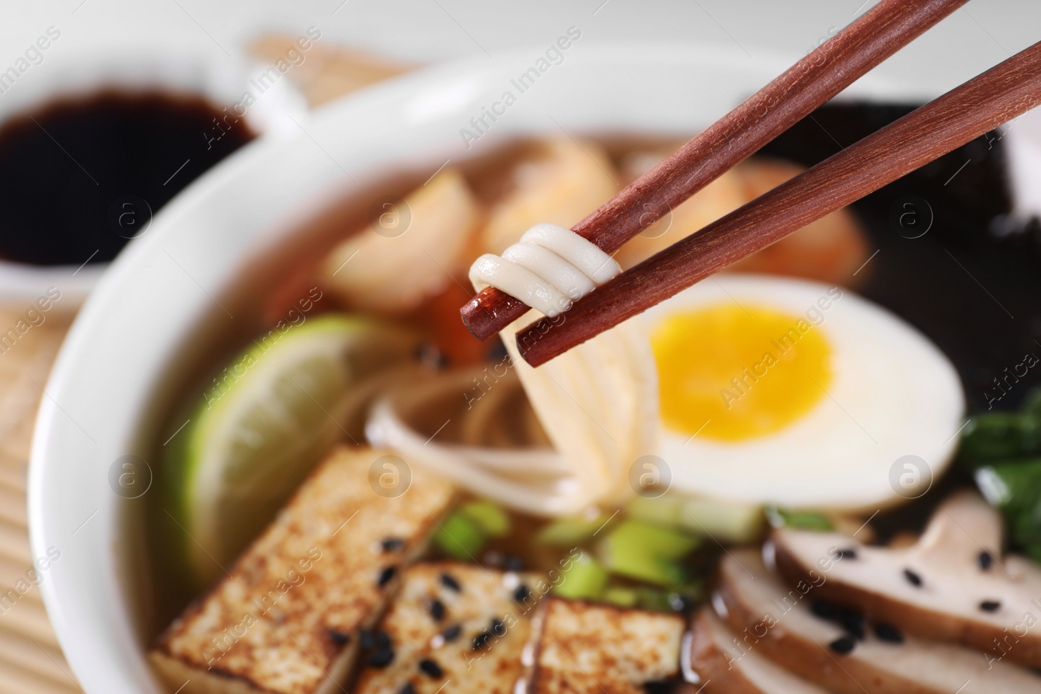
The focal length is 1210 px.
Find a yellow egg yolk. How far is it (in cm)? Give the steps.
Location: (738, 369)
Endpoints: (659, 376), (830, 365)
Apparent size = sqrt((830 - 659)^2 + (376 - 365)^2) = 171 px
True size: about 2.8 cm
Distance from the camera = focal length * true size / apparent size = 1210 * 2.8 / 171 = 19.8 cm
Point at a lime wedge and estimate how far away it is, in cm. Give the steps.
Location: (270, 428)
Endpoints: (185, 546), (362, 319)
Apparent size = sqrt((362 - 185)^2 + (546 - 319)^2) = 288 px
True size: about 4.5 cm
Distance from the camera = focal length * true size / apparent size = 1210 * 4.5 / 288 = 18.9 cm
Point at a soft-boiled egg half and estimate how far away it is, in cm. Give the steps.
Location: (797, 395)
Endpoints: (657, 361), (954, 433)
Apparent size = sqrt((954 - 657)^2 + (433 - 361)^2) = 306 px
True size: about 4.9 cm
Distance from the camera = focal length * true size / apparent size = 1210 * 4.9 / 306 = 19.4 cm
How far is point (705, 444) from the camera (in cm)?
19.1
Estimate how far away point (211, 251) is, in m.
0.20
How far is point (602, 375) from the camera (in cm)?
17.0
